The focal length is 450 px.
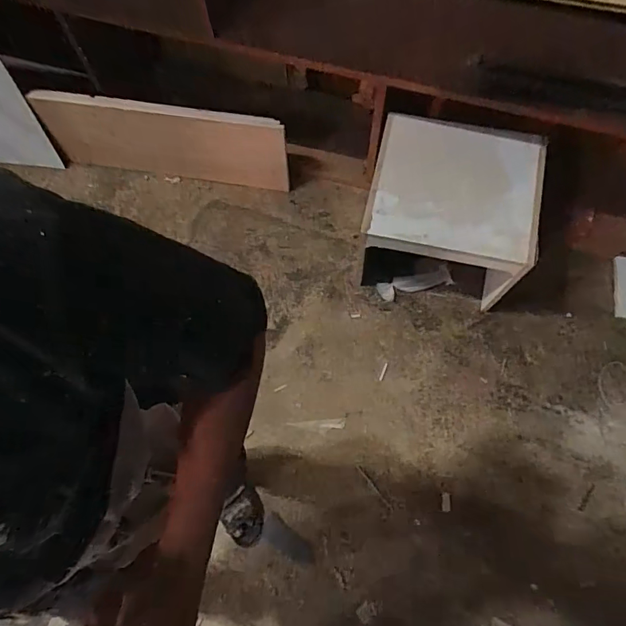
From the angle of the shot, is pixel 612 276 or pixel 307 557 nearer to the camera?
pixel 307 557

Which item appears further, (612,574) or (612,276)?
(612,276)

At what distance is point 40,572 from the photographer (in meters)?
0.40

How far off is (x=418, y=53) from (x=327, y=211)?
57.5 cm

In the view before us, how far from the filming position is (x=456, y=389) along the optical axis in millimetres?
1372

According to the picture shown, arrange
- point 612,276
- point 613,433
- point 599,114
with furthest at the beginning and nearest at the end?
point 612,276 > point 613,433 > point 599,114

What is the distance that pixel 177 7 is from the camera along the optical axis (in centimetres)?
121.2

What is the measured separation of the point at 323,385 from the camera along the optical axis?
1385mm

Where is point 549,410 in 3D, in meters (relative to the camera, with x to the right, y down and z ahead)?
(0.700, 0.288, 1.341)

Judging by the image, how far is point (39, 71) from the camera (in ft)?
5.38

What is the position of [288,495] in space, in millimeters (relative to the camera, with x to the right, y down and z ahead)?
(-68, 511, 1268)

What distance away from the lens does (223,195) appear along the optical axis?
1.58 meters

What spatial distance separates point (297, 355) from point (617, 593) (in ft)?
3.60

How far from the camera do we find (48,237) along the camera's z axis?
381mm

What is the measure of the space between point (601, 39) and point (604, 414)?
3.252 feet

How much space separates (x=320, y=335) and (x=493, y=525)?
72.2 centimetres

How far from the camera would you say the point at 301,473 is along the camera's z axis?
129.2cm

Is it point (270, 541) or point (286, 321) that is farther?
point (286, 321)

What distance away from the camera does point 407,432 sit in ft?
4.33

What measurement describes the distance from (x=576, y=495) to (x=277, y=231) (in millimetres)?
1189

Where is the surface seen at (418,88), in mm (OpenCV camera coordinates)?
(277, -590, 1192)

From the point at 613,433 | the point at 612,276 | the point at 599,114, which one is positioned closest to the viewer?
the point at 599,114

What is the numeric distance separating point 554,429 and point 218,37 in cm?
146.3
